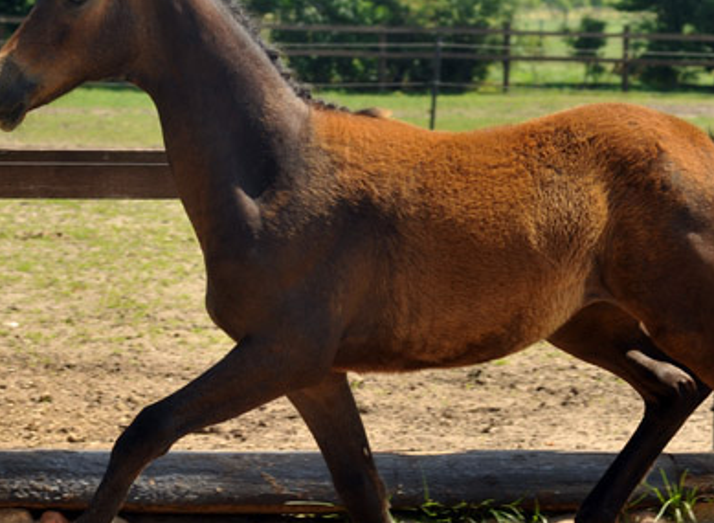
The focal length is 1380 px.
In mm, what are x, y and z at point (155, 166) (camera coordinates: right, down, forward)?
(-749, -353, 5120)

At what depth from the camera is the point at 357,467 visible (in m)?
4.08

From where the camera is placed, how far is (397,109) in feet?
82.5

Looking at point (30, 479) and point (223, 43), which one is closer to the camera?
point (223, 43)

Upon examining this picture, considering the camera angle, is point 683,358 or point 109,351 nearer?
point 683,358

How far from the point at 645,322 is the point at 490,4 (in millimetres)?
34578

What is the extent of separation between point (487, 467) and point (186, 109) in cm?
176

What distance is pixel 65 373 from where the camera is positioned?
7.34 meters

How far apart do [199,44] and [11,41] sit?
0.51 m

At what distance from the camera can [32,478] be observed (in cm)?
461

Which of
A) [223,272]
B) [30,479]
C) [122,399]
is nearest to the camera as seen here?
[223,272]

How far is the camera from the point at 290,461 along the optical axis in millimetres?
4779

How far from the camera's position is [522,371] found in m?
7.77

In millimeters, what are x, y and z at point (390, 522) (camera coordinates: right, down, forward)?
(100, 792, 4173)

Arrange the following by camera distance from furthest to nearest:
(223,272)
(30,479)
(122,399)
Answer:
1. (122,399)
2. (30,479)
3. (223,272)

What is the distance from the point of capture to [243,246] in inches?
147

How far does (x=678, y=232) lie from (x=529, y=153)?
0.48 m

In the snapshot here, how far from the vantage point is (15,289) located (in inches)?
374

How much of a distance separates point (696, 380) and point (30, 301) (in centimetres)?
567

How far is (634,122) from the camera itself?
4184 millimetres

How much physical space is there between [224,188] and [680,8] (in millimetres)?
37202

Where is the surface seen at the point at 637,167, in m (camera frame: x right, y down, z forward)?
(0.82, -0.27, 4.06)

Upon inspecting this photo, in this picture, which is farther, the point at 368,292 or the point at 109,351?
the point at 109,351
